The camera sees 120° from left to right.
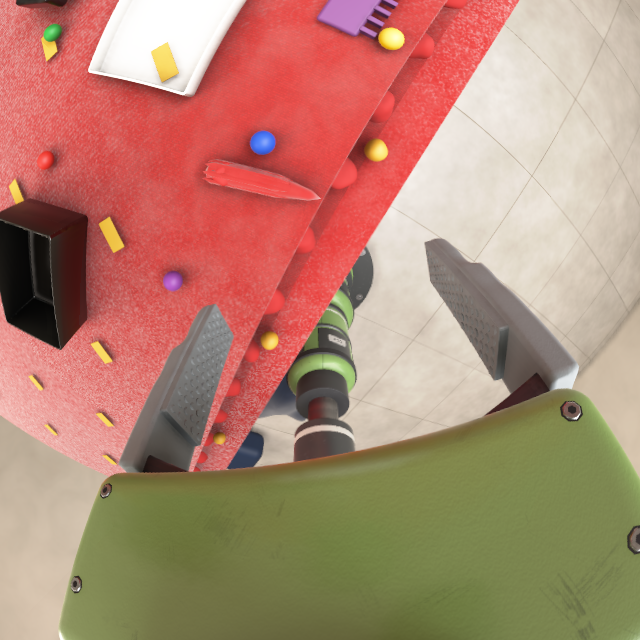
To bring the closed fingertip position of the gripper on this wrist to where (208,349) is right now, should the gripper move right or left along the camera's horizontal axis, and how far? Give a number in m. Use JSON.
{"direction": "left", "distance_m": 0.050}

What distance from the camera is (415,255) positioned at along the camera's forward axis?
112.9 cm

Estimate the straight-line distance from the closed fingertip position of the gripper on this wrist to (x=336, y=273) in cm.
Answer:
29.5

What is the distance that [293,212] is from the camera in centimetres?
32.5

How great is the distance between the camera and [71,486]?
1366mm

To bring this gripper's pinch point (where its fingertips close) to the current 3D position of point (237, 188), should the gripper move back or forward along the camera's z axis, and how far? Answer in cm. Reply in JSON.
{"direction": "forward", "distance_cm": 14.3}

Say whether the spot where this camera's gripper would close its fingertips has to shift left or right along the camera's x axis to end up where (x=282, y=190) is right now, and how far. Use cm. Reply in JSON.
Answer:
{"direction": "left", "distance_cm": 3.9}

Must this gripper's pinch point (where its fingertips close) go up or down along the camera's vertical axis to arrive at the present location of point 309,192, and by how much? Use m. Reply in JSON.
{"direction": "up", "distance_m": 0.118}

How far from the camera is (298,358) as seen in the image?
2.119ft

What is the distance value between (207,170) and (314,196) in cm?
11.5

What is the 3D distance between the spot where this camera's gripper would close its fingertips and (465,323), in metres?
0.069

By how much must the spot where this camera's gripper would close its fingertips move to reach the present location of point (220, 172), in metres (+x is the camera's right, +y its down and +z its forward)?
(-0.101, -0.135, 0.127)

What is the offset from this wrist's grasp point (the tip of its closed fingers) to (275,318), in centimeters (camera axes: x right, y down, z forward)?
(-7.0, 1.1, 32.9)

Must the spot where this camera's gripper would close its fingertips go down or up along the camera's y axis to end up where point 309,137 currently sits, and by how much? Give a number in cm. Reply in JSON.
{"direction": "up", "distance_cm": 17.6}

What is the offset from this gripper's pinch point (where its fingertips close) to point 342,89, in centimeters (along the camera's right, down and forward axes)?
(2.2, -22.1, 10.4)

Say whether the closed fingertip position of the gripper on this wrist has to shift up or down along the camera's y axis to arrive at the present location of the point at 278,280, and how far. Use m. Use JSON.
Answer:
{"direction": "up", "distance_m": 0.035}

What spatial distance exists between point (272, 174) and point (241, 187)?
0.113 feet

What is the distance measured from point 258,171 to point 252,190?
0.021m

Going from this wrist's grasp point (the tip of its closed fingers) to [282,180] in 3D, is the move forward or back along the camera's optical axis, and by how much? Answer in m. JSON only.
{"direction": "forward", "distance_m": 0.140}

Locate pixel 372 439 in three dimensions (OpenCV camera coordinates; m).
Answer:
(0.328, 0.746, 1.796)
